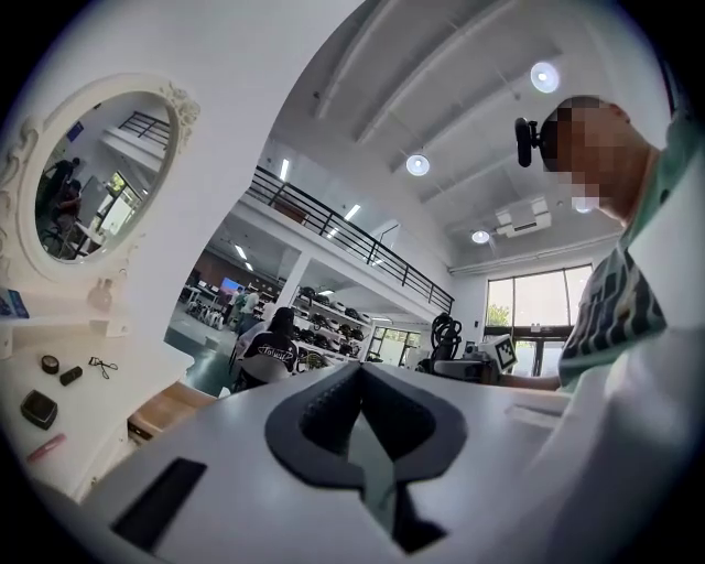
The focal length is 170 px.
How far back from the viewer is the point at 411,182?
182.51 inches

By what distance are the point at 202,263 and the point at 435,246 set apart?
27.770 feet

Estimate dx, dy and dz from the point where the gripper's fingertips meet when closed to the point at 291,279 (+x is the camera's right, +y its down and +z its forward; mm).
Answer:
(-1240, -76, 2966)

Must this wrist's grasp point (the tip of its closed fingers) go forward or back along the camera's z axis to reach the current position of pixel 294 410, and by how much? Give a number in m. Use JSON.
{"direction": "back", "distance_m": 0.054}

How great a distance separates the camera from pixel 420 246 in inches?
216.63

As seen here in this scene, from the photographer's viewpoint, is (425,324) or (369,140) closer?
(369,140)

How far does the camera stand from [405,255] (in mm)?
5104

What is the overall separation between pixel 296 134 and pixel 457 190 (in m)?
4.93

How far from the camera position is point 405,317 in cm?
525.3

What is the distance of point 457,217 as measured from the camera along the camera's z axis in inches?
193.87

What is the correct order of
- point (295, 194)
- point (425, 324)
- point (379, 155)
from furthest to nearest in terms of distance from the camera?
point (425, 324) > point (379, 155) > point (295, 194)

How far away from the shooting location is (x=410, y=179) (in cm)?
454.6

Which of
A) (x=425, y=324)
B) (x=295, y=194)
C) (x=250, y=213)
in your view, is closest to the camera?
(x=250, y=213)

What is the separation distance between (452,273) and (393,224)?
3.02m

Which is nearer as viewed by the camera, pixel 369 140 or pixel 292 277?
pixel 292 277

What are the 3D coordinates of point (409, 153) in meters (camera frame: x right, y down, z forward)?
(1.538, -3.639, 3.968)

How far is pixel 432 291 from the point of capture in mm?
5161

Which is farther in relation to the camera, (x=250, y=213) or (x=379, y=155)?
(x=379, y=155)

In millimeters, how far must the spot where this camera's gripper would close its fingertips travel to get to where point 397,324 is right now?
6615

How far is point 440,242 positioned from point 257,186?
5949 millimetres

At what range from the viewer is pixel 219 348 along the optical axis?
2613 millimetres

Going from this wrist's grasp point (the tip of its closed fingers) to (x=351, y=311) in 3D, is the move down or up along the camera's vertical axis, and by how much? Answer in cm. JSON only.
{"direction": "down", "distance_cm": 67.1}

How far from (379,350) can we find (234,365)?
18.670 feet

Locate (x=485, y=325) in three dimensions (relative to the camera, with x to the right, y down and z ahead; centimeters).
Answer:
(418.8, 146.1, 448.3)

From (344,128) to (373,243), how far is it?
3498 millimetres

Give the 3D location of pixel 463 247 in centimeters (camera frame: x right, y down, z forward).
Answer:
(425.1, -131.0, 584.2)

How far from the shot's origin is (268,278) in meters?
5.42
